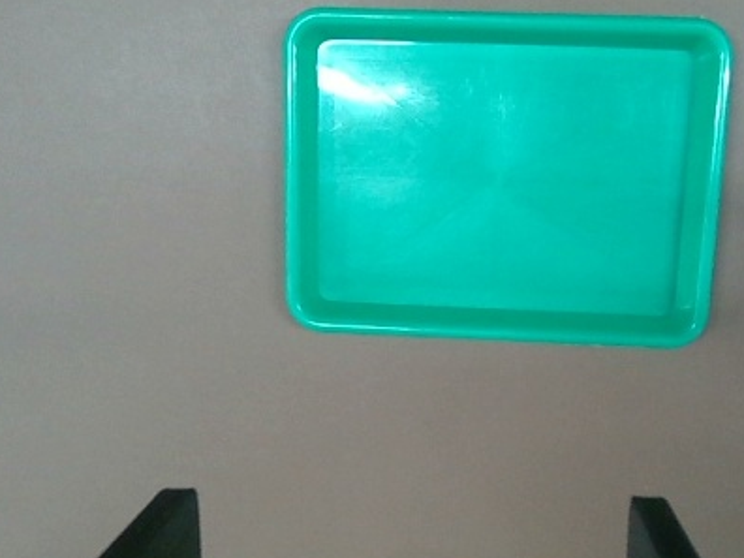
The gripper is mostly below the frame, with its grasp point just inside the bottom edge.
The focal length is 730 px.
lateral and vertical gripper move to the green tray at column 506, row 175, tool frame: 4.6 cm right, then 9.5 cm up.
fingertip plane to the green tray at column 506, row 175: 42.9 cm.
